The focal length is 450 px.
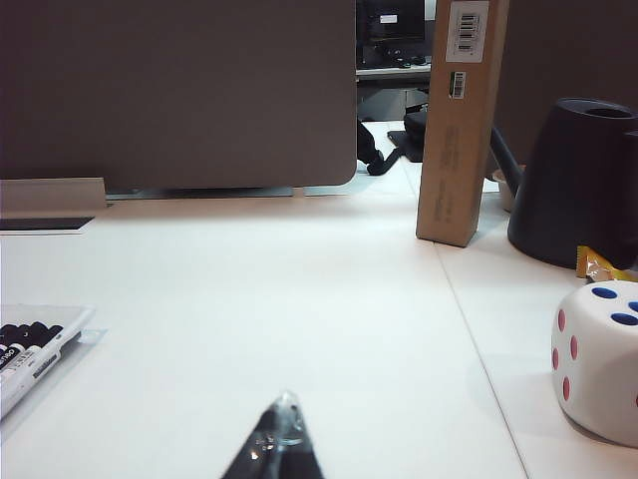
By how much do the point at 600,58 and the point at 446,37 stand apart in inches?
11.19

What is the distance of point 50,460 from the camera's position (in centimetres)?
30.2

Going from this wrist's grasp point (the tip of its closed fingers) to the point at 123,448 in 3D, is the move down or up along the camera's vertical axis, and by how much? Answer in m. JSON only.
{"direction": "down", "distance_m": 0.106}

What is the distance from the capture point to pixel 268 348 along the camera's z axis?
16.04 inches

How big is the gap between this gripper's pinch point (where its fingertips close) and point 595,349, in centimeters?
25.7

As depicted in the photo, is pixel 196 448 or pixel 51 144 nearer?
pixel 196 448

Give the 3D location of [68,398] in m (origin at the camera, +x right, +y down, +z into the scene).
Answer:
(-0.201, 0.126, 0.356)

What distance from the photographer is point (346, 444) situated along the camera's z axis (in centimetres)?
30.8

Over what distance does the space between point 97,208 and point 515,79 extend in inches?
27.77

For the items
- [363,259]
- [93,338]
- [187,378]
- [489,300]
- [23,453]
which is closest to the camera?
[23,453]

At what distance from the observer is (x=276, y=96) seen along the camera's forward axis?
2.358 ft

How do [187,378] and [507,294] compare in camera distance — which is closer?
[187,378]

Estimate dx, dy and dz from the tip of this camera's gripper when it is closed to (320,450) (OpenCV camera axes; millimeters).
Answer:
(6, 104, 208)

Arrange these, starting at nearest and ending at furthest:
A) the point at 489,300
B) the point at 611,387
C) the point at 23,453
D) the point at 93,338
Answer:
the point at 611,387 < the point at 23,453 < the point at 93,338 < the point at 489,300

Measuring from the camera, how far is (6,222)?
72.6 centimetres

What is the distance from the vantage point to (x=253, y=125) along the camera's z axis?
29.11 inches

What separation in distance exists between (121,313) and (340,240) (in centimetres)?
28.7

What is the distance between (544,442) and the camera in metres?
0.30

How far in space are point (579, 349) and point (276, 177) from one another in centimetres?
57.3

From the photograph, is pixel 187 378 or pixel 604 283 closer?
pixel 604 283

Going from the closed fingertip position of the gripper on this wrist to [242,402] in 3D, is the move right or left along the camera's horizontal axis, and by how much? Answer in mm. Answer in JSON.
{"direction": "left", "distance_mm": 54}

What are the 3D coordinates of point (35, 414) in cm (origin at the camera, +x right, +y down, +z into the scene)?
(-21.7, 13.3, 34.1)

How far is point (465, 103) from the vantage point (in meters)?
0.53

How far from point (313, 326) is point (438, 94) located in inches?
12.29

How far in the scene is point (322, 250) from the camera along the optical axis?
0.59m

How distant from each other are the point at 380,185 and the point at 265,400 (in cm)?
56.9

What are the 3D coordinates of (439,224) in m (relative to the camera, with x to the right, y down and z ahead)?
(0.150, -0.018, 0.595)
